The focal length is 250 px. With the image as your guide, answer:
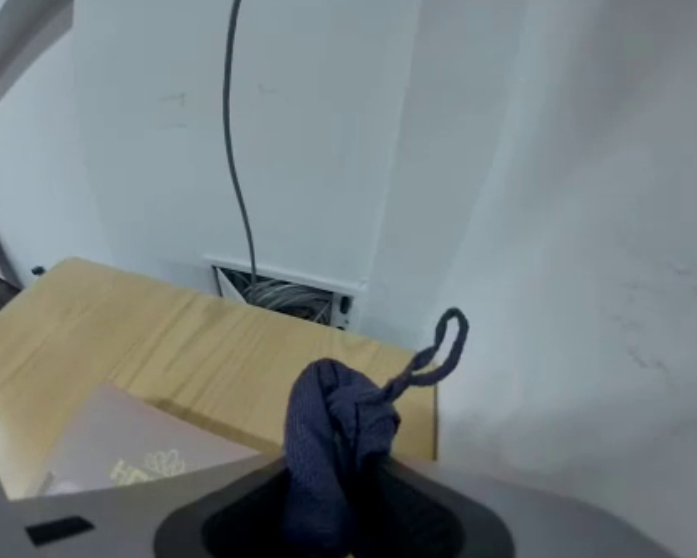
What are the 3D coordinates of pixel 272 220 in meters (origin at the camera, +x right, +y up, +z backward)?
(-0.119, 0.095, -0.393)

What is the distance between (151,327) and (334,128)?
0.322 m

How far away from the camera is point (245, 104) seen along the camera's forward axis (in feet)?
1.032

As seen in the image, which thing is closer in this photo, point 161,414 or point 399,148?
point 161,414

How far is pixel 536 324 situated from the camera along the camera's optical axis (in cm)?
14.3

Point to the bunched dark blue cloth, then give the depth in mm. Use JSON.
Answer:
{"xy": [335, 438], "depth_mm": 90}

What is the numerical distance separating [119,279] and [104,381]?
18.8cm

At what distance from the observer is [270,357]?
0.742 feet

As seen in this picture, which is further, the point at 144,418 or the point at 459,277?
the point at 459,277

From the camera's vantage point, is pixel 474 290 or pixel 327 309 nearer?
pixel 474 290

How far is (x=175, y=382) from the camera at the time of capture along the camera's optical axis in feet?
0.596

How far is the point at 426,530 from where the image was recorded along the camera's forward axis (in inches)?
2.00

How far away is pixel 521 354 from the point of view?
0.149m

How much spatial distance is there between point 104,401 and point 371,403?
0.186 m

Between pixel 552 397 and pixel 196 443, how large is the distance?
0.207m

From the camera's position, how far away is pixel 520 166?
0.672 feet

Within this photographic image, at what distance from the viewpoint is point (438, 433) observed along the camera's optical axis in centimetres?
19.3

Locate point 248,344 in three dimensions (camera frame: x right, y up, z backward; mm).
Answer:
(-100, -63, -235)
